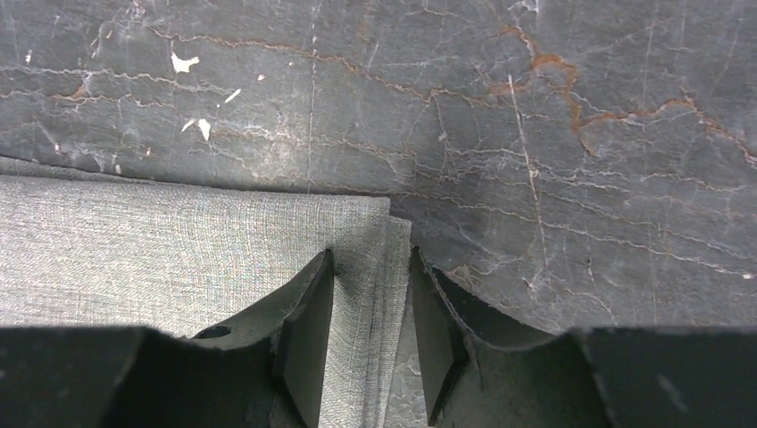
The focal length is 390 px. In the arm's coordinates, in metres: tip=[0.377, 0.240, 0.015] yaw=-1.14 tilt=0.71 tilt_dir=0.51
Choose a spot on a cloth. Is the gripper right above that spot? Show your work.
Cloth: at (129, 251)
Where the gripper would land: (372, 258)
Gap right in the picture ~ -0.100 m
Gap up in the picture ~ 0.001 m
Picture right, in the arm's axes = (cos(yaw), sin(yaw)) = (cos(-1.14), sin(-1.14)) = (0.418, -0.909)
Picture up, in the arm's axes = (-sin(yaw), cos(yaw)) = (0.909, 0.418)
Move = gap right * picture right + gap up * picture up = -0.100 * (0.418, -0.909) + 0.001 * (0.909, 0.418) = (-0.041, 0.091) m
Goal = tip + move = (0.377, 0.240) + (-0.041, 0.091) = (0.336, 0.331) m
Length of the move = sqrt((-0.041)**2 + 0.091**2) = 0.100 m
Lined up (within 0.02 m)? 0.100 >= 0.02, so no
